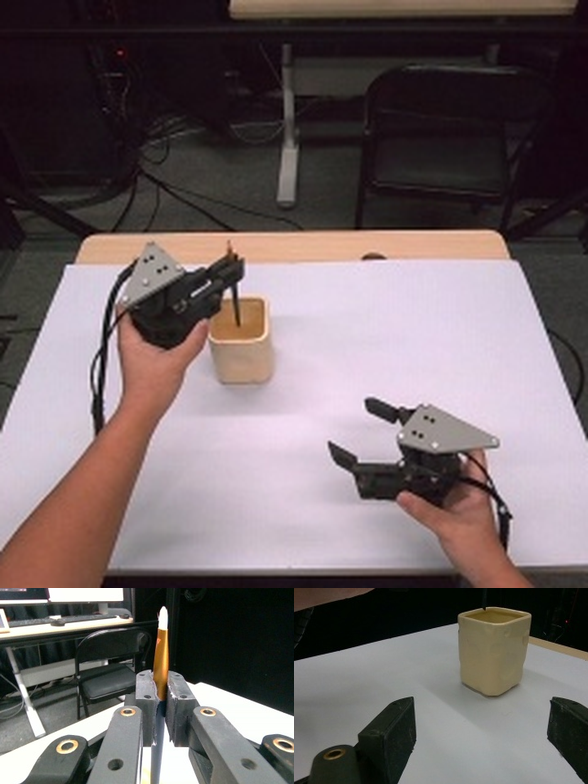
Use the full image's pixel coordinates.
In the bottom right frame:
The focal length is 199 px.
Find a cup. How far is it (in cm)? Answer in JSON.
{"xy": [494, 649], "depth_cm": 24.7}
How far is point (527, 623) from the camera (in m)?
0.259
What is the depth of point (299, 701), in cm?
30.0
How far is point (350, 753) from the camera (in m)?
0.061
